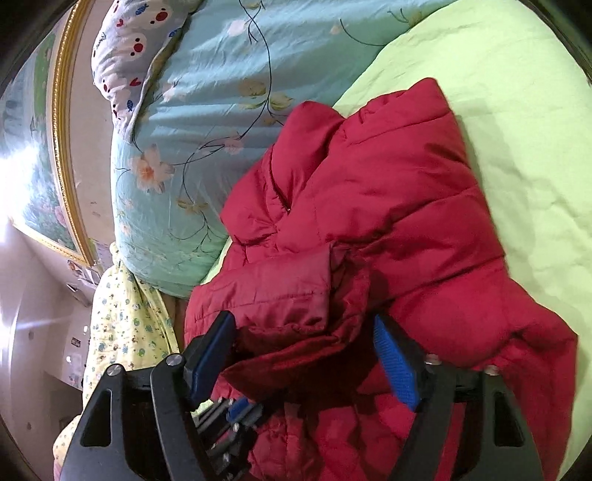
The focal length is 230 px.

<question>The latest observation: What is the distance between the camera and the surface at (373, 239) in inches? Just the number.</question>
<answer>5.0</answer>
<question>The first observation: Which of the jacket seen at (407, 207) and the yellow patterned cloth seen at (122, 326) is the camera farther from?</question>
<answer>yellow patterned cloth</answer>
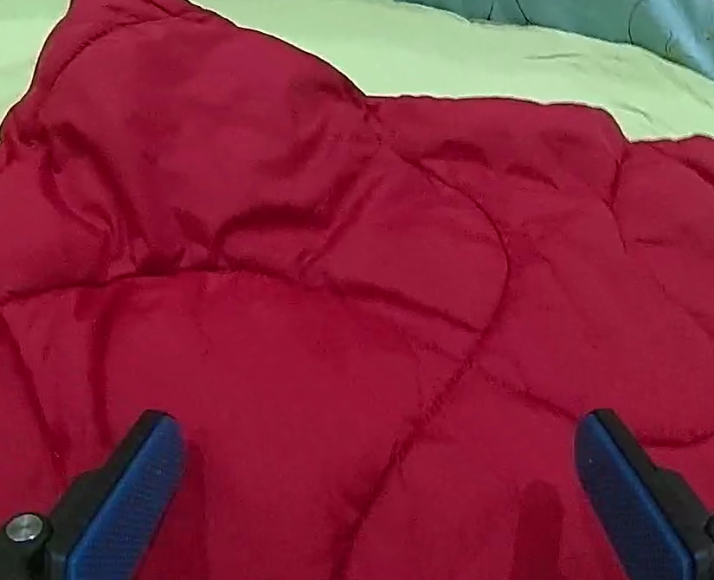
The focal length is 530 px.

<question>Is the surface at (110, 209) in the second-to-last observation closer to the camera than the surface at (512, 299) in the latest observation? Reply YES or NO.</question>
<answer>NO.</answer>
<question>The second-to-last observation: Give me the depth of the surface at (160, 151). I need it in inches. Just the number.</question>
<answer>12.3</answer>
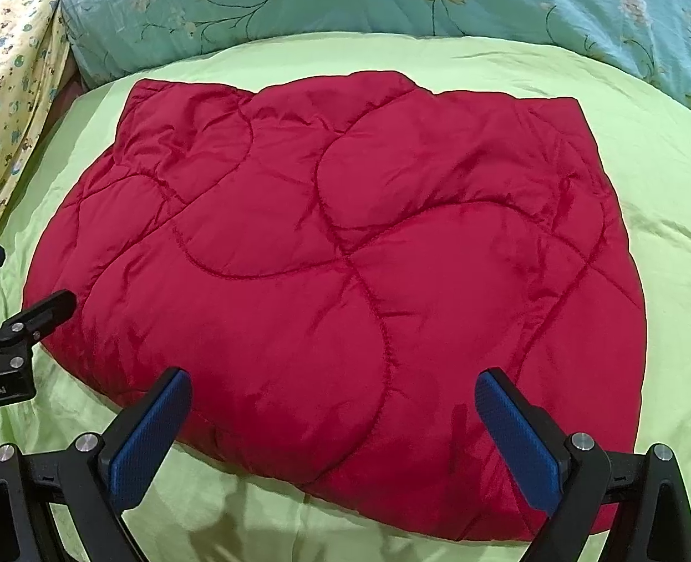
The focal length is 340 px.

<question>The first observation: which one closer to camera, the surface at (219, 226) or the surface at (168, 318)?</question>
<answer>surface at (219, 226)</answer>
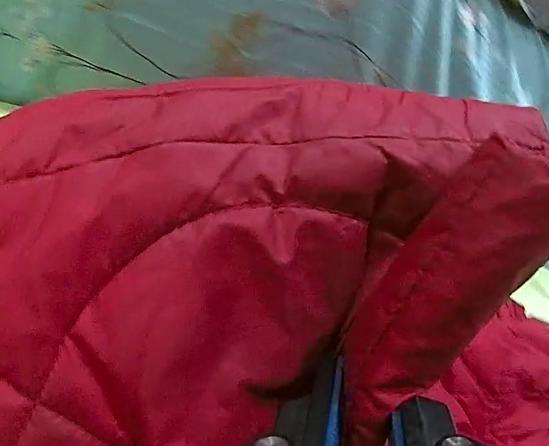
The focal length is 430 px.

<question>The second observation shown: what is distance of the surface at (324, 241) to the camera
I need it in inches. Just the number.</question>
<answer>7.4</answer>
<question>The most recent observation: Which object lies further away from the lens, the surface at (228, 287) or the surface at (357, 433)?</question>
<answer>surface at (228, 287)</answer>
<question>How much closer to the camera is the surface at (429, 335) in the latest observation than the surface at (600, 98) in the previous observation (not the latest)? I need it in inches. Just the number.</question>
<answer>8.4</answer>
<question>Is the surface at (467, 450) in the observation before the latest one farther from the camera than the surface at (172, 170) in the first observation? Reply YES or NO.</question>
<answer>NO.</answer>
